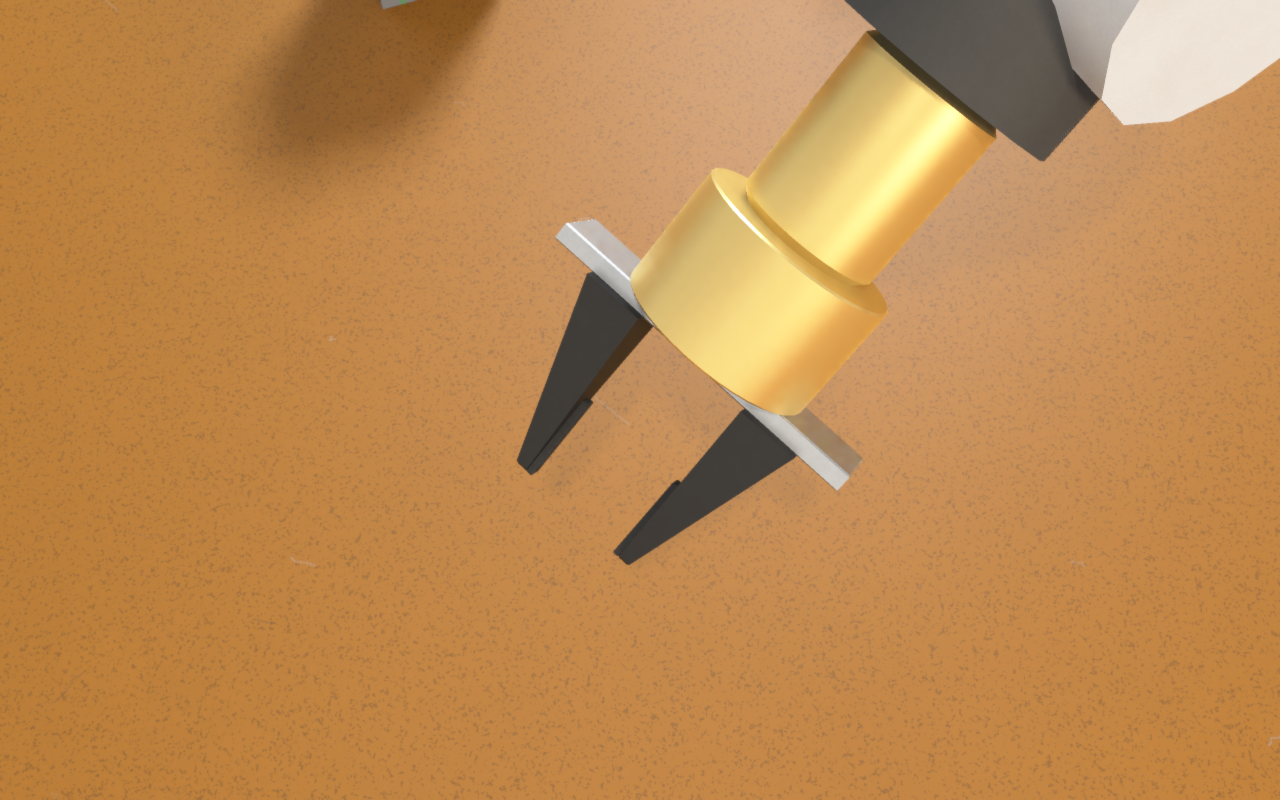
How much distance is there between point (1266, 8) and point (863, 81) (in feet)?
0.310

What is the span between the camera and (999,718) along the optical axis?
1.765 feet

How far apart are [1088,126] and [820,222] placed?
1.315ft

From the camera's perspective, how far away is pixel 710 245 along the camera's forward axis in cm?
34.5

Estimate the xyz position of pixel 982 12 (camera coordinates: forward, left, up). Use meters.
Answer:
(0.307, -0.079, 0.089)

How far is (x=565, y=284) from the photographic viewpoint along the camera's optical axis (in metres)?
0.641

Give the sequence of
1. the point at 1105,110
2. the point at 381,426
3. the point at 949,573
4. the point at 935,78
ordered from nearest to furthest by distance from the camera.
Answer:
1. the point at 935,78
2. the point at 949,573
3. the point at 381,426
4. the point at 1105,110

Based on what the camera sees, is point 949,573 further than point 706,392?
No

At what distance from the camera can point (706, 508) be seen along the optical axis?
1.243 feet

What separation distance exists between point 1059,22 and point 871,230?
67 mm

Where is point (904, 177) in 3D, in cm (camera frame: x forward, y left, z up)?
(33.5, -6.7, 5.6)

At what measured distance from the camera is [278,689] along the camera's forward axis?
54.8cm

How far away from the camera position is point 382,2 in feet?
2.377

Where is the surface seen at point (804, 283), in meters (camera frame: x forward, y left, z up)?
(0.338, -0.042, 0.030)

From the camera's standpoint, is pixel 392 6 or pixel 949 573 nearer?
pixel 949 573

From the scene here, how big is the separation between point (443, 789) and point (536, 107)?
1.150 ft

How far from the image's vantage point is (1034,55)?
309 mm

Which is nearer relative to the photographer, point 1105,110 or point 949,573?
point 949,573

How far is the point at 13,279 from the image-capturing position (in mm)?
647

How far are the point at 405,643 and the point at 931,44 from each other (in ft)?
1.145

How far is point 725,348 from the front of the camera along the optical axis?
346 mm

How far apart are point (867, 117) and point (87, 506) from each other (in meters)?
0.412

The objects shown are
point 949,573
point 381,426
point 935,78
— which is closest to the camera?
point 935,78
